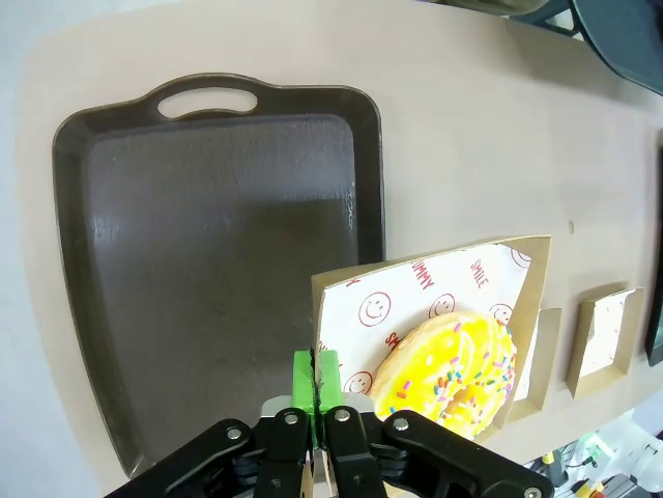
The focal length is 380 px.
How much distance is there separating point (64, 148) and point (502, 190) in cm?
43.7

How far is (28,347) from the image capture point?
303 millimetres

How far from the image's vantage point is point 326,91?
0.296m

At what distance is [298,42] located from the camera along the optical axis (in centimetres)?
30.6

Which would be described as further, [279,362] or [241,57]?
[279,362]

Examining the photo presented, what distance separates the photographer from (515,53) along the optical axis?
0.343m

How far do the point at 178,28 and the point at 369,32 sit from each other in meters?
0.180

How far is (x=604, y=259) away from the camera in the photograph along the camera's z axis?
0.419 metres

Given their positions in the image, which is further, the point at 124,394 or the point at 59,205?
the point at 124,394

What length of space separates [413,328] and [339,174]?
0.620 ft

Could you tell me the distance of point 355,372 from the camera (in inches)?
6.73

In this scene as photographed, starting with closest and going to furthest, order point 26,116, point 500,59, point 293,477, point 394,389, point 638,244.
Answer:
point 293,477, point 394,389, point 26,116, point 500,59, point 638,244

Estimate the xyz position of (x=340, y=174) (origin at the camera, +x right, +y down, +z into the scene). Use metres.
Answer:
(0.014, -0.072, 0.328)

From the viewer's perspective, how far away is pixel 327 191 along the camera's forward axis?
0.328 m

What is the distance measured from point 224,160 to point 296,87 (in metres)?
0.087

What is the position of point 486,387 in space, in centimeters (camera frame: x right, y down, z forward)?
(8.3, 6.7, 17.3)

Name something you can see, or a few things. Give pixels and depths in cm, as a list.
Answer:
- paper-lined cardboard box (528, 301): 19.6 cm
- yellow-iced sprinkled donut (451, 367): 16.2 cm

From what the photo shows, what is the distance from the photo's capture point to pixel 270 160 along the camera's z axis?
31.6cm
